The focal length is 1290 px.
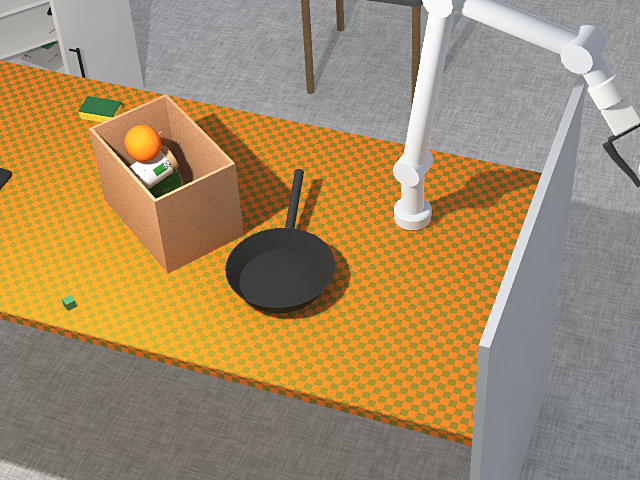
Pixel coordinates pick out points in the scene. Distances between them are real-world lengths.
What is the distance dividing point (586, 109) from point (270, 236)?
6.251 feet

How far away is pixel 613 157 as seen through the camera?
98.56 inches

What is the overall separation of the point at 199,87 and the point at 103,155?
1763mm

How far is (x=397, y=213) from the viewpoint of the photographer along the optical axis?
2.924 m

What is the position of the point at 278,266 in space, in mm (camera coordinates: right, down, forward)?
(-92, 59, 2864)

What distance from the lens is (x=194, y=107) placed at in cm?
327.6

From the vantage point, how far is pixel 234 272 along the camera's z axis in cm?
283.4

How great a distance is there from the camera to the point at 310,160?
3.114 metres

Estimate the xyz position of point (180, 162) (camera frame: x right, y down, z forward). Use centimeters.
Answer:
(-33.2, -18.4, 307.6)

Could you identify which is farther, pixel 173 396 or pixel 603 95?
pixel 173 396

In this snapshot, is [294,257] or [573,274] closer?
[294,257]

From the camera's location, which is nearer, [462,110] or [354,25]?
[462,110]

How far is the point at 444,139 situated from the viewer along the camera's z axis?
4359 mm

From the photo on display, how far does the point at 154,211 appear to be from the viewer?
2.744 meters

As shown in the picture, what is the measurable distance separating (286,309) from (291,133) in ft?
1.982

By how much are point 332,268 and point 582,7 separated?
8.036ft

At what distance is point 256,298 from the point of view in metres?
2.800
